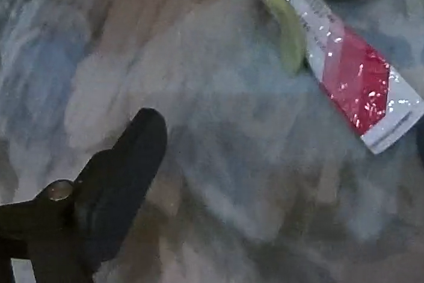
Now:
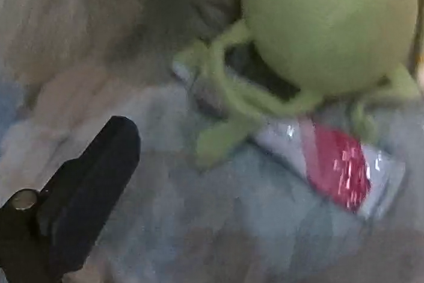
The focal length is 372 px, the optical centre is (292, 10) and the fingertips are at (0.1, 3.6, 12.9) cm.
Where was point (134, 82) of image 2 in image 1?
out of view
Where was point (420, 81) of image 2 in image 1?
out of view
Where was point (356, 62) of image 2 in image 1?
out of view
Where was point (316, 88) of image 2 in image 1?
out of view
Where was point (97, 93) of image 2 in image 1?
[161, 8]
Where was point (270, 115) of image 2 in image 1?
out of view
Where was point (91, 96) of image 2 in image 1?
[155, 12]
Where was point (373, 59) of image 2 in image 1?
out of view
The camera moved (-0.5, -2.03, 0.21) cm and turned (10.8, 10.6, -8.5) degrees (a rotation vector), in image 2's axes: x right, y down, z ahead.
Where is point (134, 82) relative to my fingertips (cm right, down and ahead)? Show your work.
In image 1: out of view, so can't triangulate
Depth ≈ 16.2 cm
Right of the camera ≈ -7.5 cm
Down from the camera ≈ 3.4 cm
From the fingertips = (right, down, depth) - fingertips = (-7.5, 3.4, 16.2) - (0.1, 3.6, 12.9) = (-7.6, -0.2, 3.3) cm
Would the fingertips close on that exact spot? no
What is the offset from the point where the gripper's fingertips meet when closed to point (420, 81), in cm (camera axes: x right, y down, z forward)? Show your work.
In image 1: out of view, so can't triangulate
Depth ≈ 16.8 cm
Right of the camera ≈ 6.1 cm
Down from the camera ≈ 3.4 cm
From the fingertips = (right, down, depth) - fingertips = (6.1, 3.4, 16.8) - (0.1, 3.6, 12.9) = (6.0, -0.2, 3.9) cm
Would the fingertips close on that exact spot? no
